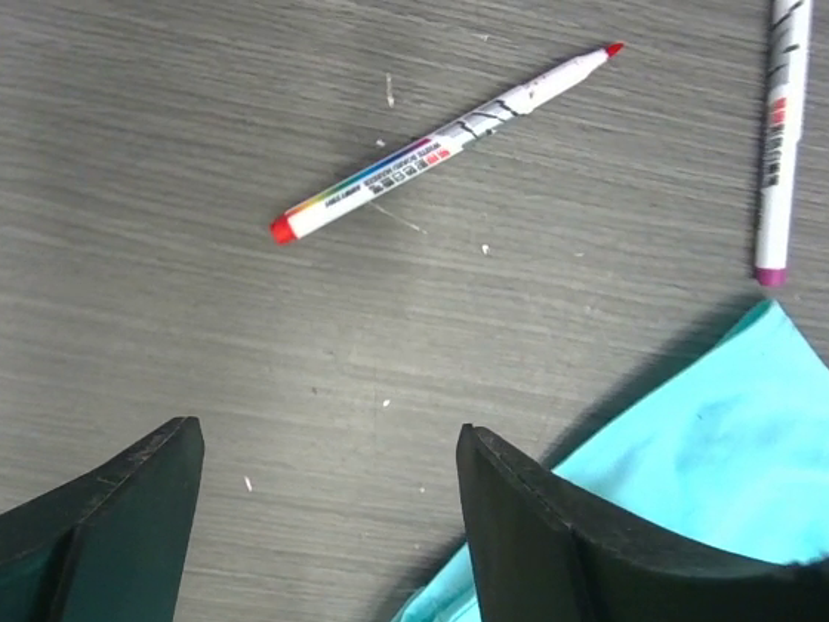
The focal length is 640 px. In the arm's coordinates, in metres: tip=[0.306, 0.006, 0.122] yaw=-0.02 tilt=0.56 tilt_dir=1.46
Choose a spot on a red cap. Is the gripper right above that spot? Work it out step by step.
Red cap: pixel (282, 230)
Spot straight below the gripper: (313, 322)
Gap right in the image ≈ -0.012 m
Gap up in the image ≈ 0.037 m
Image right, in the arm's axes = (cos(yaw), sin(yaw)) = (cos(-0.02), sin(-0.02)) = (1.000, -0.020)
Image up, in the arm's axes = (-sin(yaw), cos(yaw)) = (0.020, 1.000)
Move = gap right × image right + gap up × image up = -0.012 × (1.000, -0.020) + 0.037 × (0.020, 1.000) = (-0.011, 0.037) m
Goal = tip + move = (0.306, 0.006) + (-0.011, 0.037) = (0.295, 0.043) m
Length of the move = √((-0.011)² + 0.037²) = 0.039 m
Lined up (within 0.02 m)? 0.039 ≥ 0.02, so no
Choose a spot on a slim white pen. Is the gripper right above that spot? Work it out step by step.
Slim white pen: pixel (443, 144)
Spot straight below the gripper: (313, 322)
Gap right in the image ≈ 0.045 m
Gap up in the image ≈ 0.066 m
Image right, in the arm's axes = (cos(yaw), sin(yaw)) = (cos(-0.02), sin(-0.02)) = (1.000, -0.020)
Image up, in the arm's axes = (-sin(yaw), cos(yaw)) = (0.020, 1.000)
Move = gap right × image right + gap up × image up = 0.045 × (1.000, -0.020) + 0.066 × (0.020, 1.000) = (0.046, 0.065) m
Goal = tip + move = (0.306, 0.006) + (0.046, 0.065) = (0.352, 0.071) m
Length of the move = √(0.046² + 0.065²) = 0.080 m
Lined up (within 0.02 m)? 0.080 ≥ 0.02, so no
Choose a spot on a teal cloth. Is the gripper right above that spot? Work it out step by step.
Teal cloth: pixel (743, 459)
Spot straight below the gripper: (313, 322)
Gap right in the image ≈ 0.175 m
Gap up in the image ≈ -0.057 m
Image right, in the arm's axes = (cos(yaw), sin(yaw)) = (cos(-0.02), sin(-0.02)) = (1.000, -0.020)
Image up, in the arm's axes = (-sin(yaw), cos(yaw)) = (0.020, 1.000)
Move = gap right × image right + gap up × image up = 0.175 × (1.000, -0.020) + (-0.057) × (0.020, 1.000) = (0.174, -0.060) m
Goal = tip + move = (0.306, 0.006) + (0.174, -0.060) = (0.480, -0.054) m
Length of the move = √(0.174² + (-0.060)²) = 0.184 m
Lined up (within 0.02 m)? 0.184 ≥ 0.02, so no
